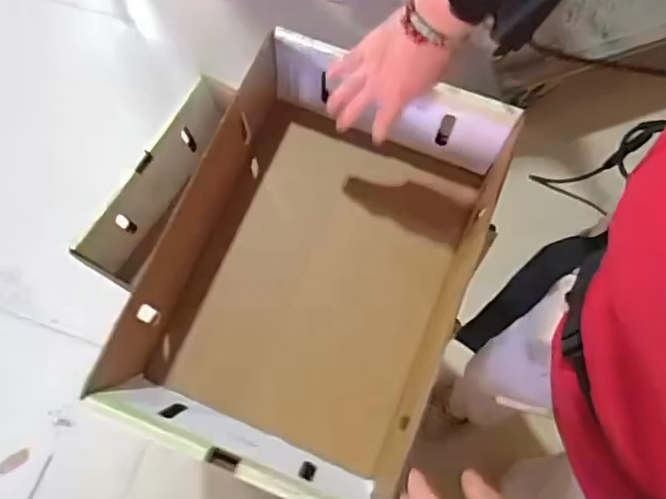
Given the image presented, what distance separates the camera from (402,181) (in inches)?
26.98

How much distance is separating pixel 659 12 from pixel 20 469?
1.694 m

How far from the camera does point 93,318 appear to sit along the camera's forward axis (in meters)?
1.270

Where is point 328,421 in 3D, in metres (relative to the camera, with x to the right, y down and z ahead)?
(-0.004, 0.183, 0.596)

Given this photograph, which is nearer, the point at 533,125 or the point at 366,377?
the point at 366,377

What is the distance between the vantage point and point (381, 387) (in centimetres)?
60.6

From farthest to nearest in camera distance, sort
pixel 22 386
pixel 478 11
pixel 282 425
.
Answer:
pixel 22 386, pixel 282 425, pixel 478 11

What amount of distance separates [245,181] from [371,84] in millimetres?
213

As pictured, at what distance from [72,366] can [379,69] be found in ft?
3.357

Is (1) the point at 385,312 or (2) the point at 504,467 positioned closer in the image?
(1) the point at 385,312

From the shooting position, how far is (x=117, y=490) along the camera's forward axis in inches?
46.78

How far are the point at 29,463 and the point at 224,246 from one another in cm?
84.7

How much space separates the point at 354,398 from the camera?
1.974 ft

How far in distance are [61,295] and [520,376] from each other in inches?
42.40

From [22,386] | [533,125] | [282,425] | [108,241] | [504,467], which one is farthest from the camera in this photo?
[533,125]

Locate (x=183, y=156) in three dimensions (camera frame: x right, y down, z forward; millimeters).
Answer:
(-217, -136, 815)

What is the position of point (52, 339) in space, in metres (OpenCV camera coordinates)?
(-0.629, 0.202, 1.240)

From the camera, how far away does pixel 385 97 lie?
1.782 ft

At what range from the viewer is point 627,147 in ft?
1.839

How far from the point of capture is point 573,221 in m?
1.304

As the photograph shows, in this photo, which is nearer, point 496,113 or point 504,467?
point 496,113

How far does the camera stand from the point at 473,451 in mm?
1088

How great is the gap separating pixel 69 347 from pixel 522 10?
3.773 feet
